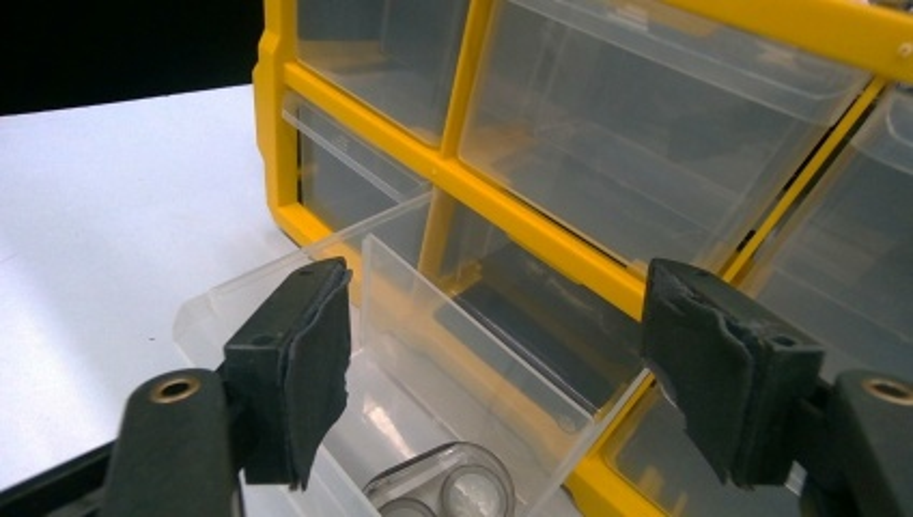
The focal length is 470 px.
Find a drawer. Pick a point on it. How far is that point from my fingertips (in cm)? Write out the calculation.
Where the fingertips would meet: pixel (492, 285), depth ~ 11.2 cm
Drawer: pixel (651, 117), depth ~ 14.6 cm
Forward = object depth - fingertip depth = 14.6 - 11.2 = 3.4 cm
Right of the fingertips ~ 5.2 cm
Down from the fingertips ~ -5.1 cm
Distance = sqrt(forward**2 + right**2 + down**2) = sqrt(3.4**2 + 5.2**2 + (-5.1)**2) = 8.0 cm
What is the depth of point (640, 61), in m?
0.14
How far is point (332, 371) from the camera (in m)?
0.09
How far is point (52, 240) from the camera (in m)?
0.28
